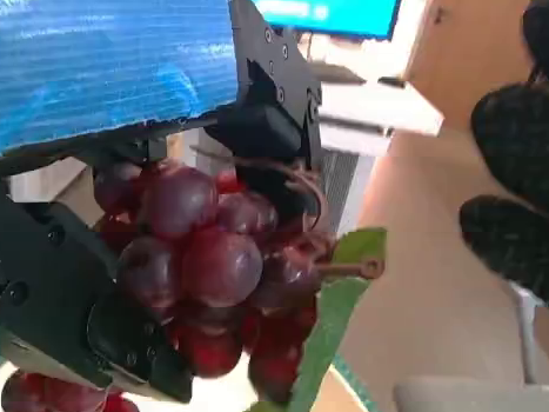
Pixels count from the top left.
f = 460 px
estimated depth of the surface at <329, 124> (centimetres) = 118.2
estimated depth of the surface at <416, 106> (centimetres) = 122.3
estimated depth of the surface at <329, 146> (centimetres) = 120.4
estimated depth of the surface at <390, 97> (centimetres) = 127.0
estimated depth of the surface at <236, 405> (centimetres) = 33.1
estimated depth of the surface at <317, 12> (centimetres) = 120.7
